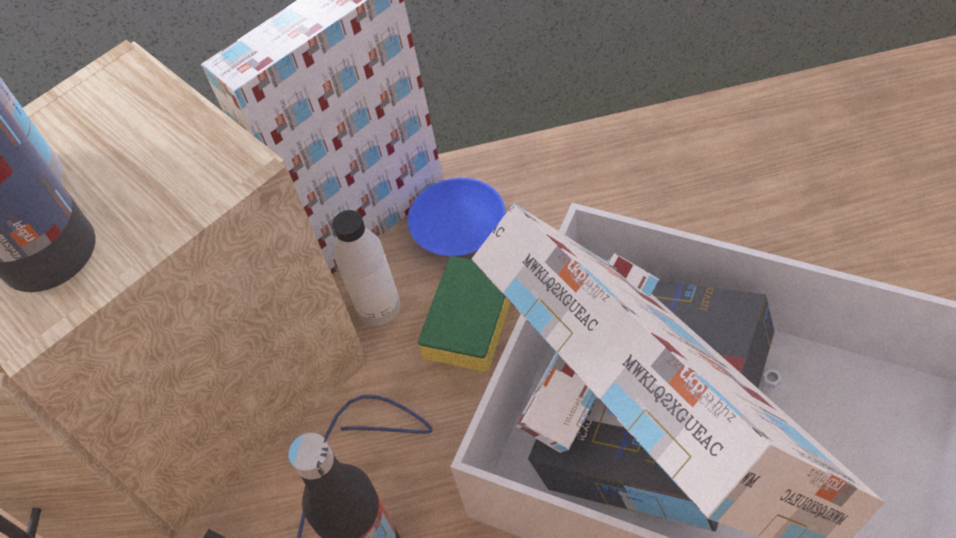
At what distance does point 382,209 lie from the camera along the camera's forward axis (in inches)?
42.59

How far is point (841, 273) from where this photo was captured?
872mm

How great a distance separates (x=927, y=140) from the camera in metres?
1.099

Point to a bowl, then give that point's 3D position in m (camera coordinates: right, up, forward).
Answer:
[455,216], at (-0.027, 0.061, 1.109)

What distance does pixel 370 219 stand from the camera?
1.077 m

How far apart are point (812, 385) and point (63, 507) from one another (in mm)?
710

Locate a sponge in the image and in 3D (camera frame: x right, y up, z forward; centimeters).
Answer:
[464, 317], at (-1.4, -5.1, 99.1)

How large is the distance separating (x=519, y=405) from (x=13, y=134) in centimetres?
52.3

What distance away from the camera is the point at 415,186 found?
3.615 ft

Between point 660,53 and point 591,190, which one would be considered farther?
point 660,53

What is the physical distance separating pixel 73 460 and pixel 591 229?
521 mm

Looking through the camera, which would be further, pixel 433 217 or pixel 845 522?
pixel 433 217

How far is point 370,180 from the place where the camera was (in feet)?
3.403

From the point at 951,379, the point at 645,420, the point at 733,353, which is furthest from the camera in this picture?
the point at 951,379

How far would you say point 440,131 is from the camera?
1.485 meters

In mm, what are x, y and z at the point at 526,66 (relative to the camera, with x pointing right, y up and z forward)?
(71, 300, 1412)

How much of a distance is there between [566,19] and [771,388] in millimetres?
649

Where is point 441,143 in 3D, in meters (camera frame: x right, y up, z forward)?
(-0.057, 0.199, 1.506)

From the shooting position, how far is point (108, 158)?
2.570 feet
